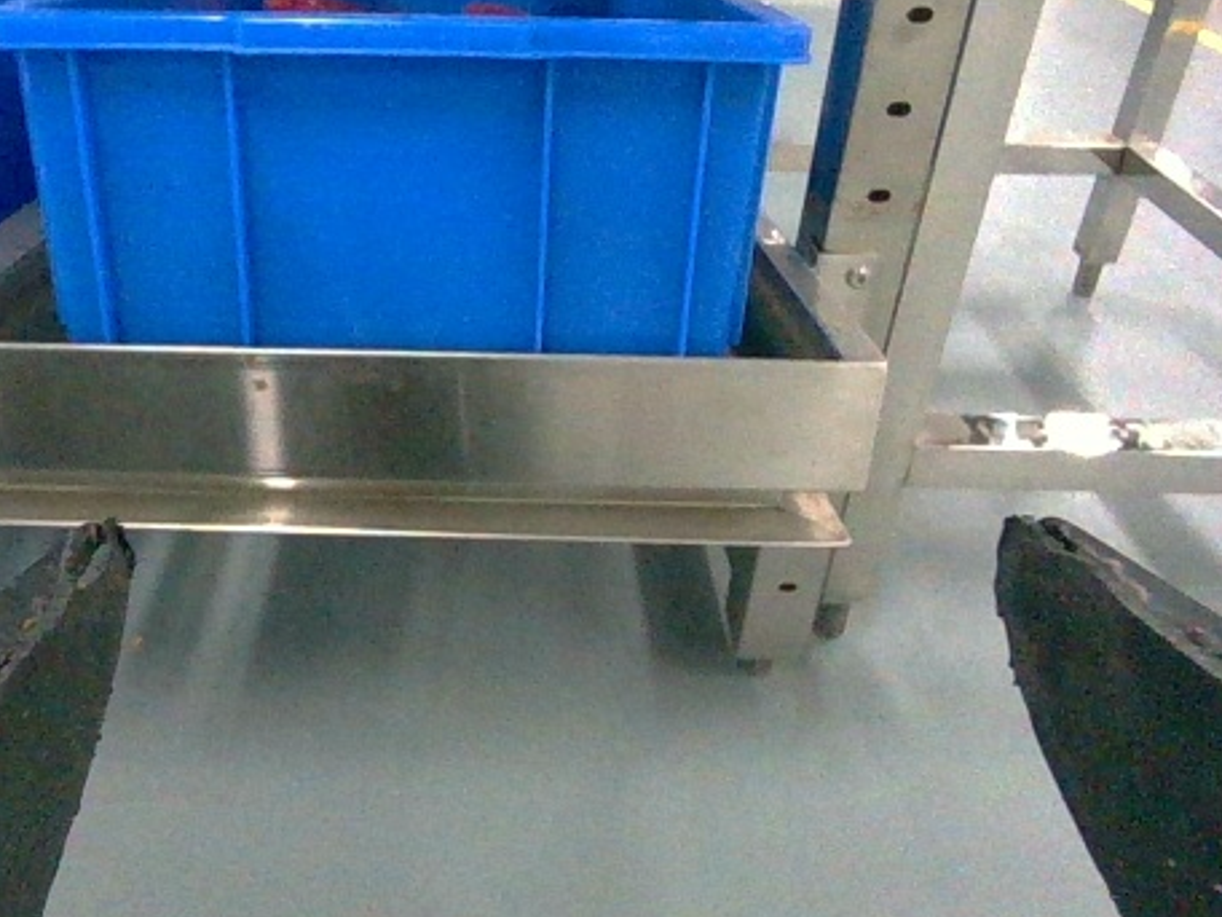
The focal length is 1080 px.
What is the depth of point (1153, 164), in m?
1.189
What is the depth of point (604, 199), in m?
0.473
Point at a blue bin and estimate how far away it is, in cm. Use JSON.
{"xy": [416, 172], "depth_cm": 46.9}
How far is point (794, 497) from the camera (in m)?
0.549
